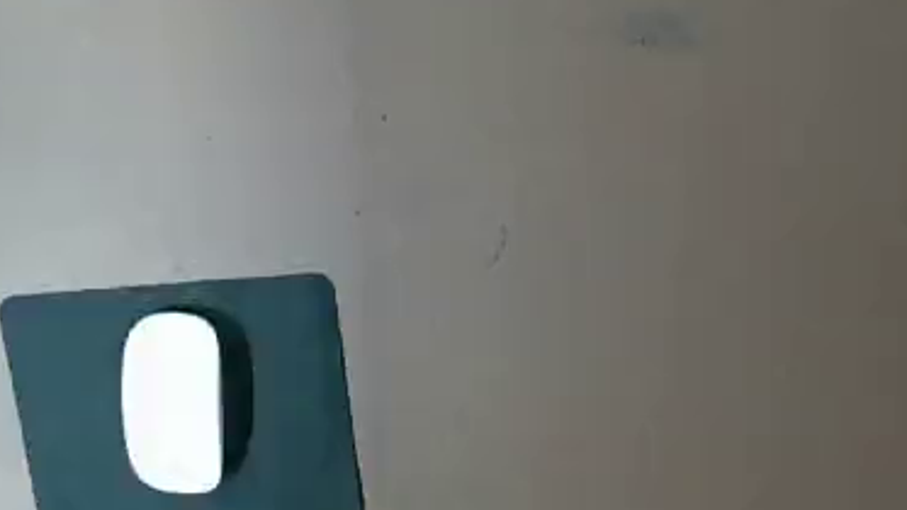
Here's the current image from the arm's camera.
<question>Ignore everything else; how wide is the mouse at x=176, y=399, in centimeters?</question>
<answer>6.1 cm.</answer>
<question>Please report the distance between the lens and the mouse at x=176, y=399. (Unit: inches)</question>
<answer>21.8 in.</answer>
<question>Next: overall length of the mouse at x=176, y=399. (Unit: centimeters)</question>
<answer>11.0 cm.</answer>
